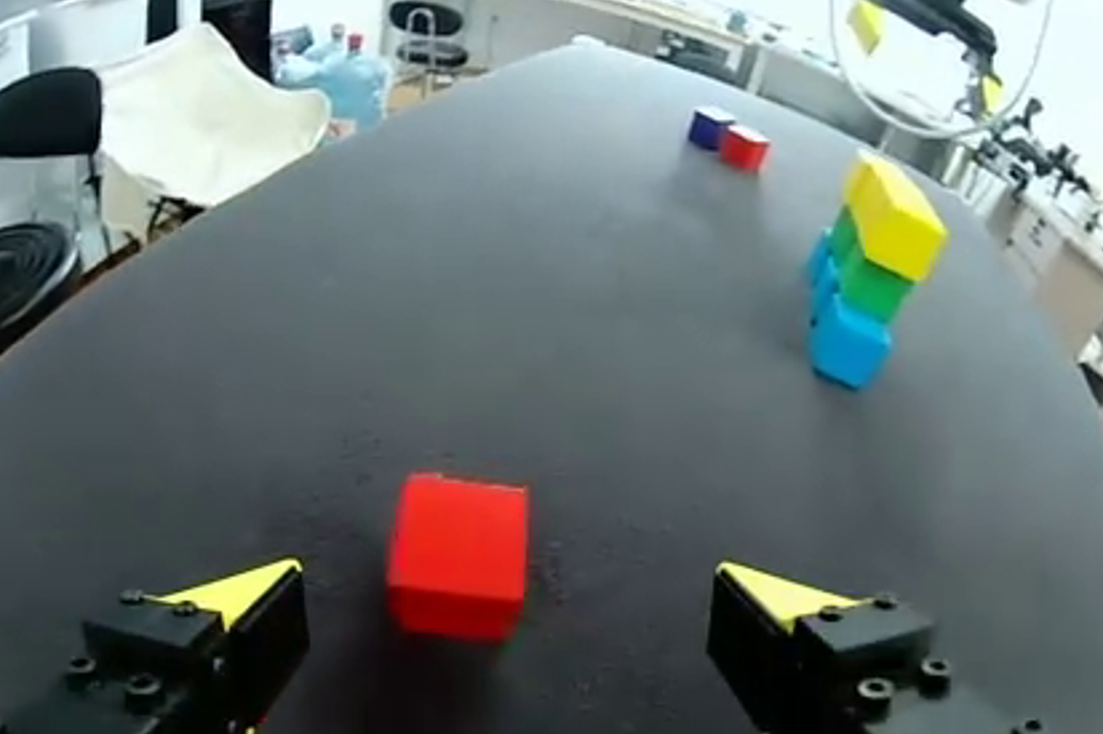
If each object's y is its pixel distance from the top edge of the image, which is farther from zero, the red cube @ 460,540 or the yellow cube @ 898,228?
the red cube
Which side of the green cube @ 869,286 would I tap, right or left as seen in the image, to move it closer to the red cube @ 460,540?
right
Which direction, as seen by the camera, would carry the green cube @ 869,286 away from the red cube @ 460,540 rather than toward it: left or right?
right
Rejecting the object shown lower in the frame, which of the red cube @ 460,540 or the green cube @ 869,286 would be chosen?
the green cube
If the robot was trying to centre the yellow cube @ 898,228, did its aim overshoot to the right?
no
Assuming the red cube @ 460,540 and the green cube @ 869,286 were identical in real size, which would cover more pixels, the red cube @ 460,540 or the green cube @ 869,286?
the red cube
